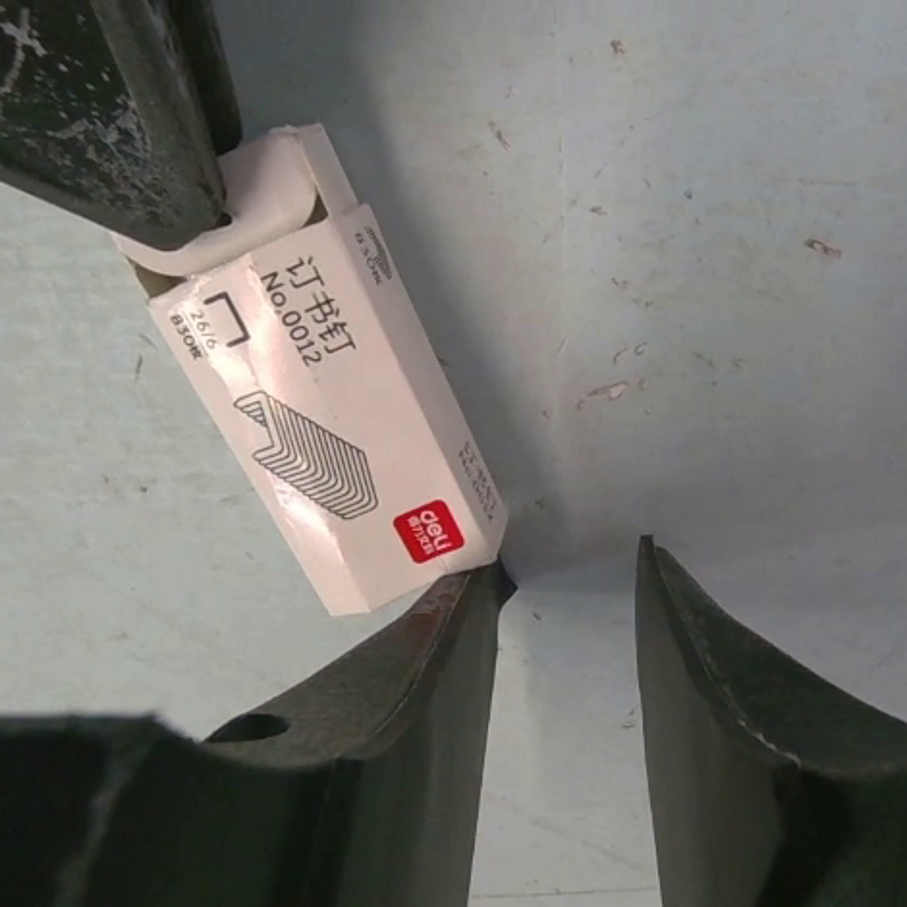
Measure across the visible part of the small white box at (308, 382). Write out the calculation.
True size ≈ 3.1 cm
Edge pixels: (220, 427), (422, 326)
Size in the image = sqrt((422 - 220)^2 + (427 - 326)^2) = 226 px
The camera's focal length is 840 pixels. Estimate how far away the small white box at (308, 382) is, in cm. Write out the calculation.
Distance = focal length * true size / size in the image = 840 * 3.1 / 226 = 11.5 cm
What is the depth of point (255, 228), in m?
0.106
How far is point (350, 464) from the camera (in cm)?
11.9
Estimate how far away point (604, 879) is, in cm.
19.5
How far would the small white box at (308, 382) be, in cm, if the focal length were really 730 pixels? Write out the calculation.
Distance = focal length * true size / size in the image = 730 * 3.1 / 226 = 10.0 cm
